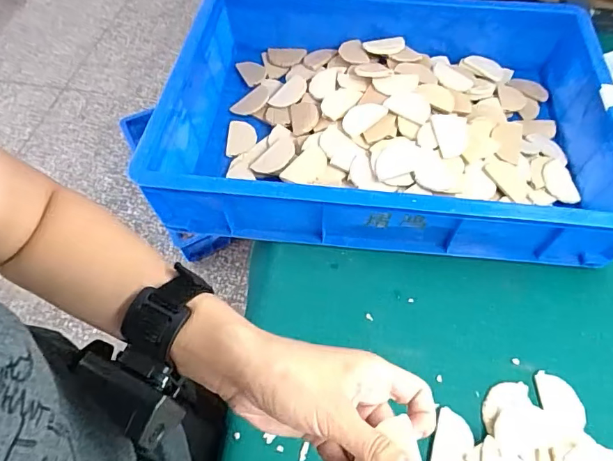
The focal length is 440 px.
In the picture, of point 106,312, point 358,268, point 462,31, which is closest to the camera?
point 106,312

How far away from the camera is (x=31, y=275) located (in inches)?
11.83

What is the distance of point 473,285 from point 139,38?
6.574ft

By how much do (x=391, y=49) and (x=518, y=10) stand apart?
209 mm

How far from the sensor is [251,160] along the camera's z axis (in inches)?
25.53

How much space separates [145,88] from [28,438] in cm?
187.0

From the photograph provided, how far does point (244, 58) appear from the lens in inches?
31.46

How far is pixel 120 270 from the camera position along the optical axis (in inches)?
11.85

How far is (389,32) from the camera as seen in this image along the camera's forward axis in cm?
75.2

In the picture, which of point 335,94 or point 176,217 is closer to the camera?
point 176,217

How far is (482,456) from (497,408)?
0.179 ft

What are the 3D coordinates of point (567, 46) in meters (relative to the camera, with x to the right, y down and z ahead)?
(0.433, -0.306, 0.693)

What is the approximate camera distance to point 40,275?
11.82 inches

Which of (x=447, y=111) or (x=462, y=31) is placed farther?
(x=462, y=31)

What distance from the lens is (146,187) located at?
0.51 m

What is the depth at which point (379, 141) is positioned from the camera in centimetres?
61.2

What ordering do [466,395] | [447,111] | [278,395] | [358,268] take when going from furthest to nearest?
[447,111], [358,268], [466,395], [278,395]

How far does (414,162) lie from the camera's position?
1.878 feet

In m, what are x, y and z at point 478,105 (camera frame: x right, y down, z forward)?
(0.270, -0.196, 0.671)

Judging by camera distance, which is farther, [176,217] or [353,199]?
[176,217]

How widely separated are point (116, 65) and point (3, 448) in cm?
204.1

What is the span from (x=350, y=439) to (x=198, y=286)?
0.13 m

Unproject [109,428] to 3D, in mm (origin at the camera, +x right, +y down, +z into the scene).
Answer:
(-126, 127, 305)
